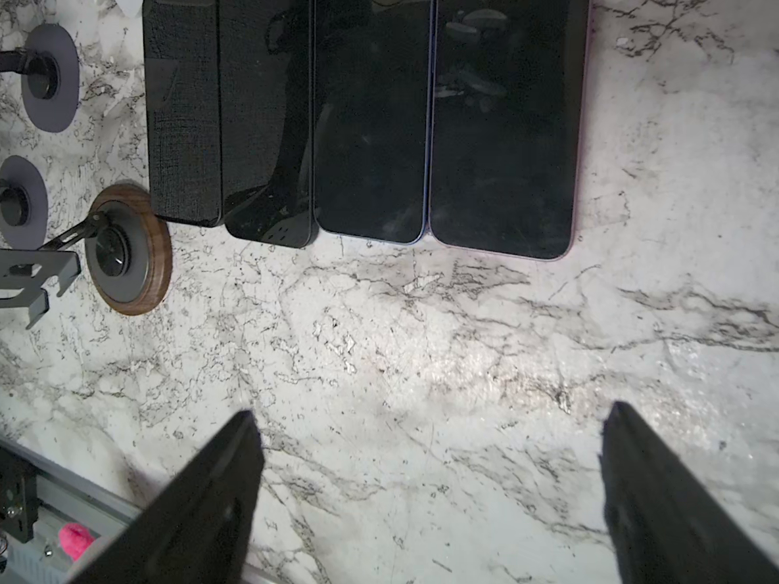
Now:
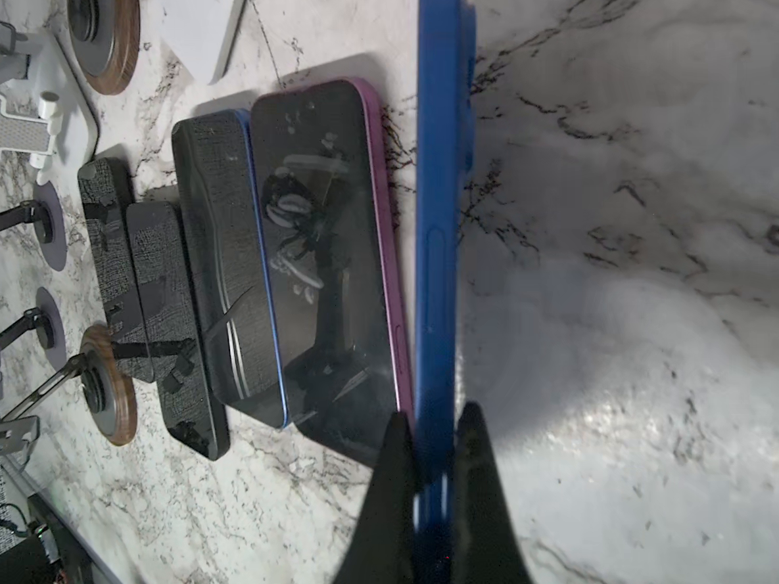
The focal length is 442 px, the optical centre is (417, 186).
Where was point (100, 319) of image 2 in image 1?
[127, 178]
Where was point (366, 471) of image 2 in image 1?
[508, 270]
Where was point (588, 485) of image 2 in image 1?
[746, 233]
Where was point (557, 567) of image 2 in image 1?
[705, 308]
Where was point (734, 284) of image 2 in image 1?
out of view
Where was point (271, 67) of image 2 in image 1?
out of view
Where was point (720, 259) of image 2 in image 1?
out of view
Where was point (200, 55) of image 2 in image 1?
out of view
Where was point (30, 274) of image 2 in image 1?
out of view
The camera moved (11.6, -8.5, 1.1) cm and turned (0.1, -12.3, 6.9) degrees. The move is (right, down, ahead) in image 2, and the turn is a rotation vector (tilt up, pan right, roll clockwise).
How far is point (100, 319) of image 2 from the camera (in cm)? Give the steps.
In image 1: (127, 178)
Lens distortion: small
Corrected for the turn = (127, 178) rotated by (-0.1, 12.3, -6.9) degrees = (248, 205)
Disparity in x = 248 - 100 = 148 px
Pixels from centre = 248 - 417 = -169 px
Depth = (focal length * move right - pixels from centre * move ahead) / disparity = (442 * 11.6 - (-169) * 1.1) / 148 = (5127.2 - (-185.9)) / 148 = 5313.1 / 148 = 35.9 cm
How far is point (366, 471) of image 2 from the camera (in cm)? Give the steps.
In image 1: (508, 270)
Lens distortion: small, but non-square pixels can throw off triangulation
Depth by eye ~ 19.2 cm
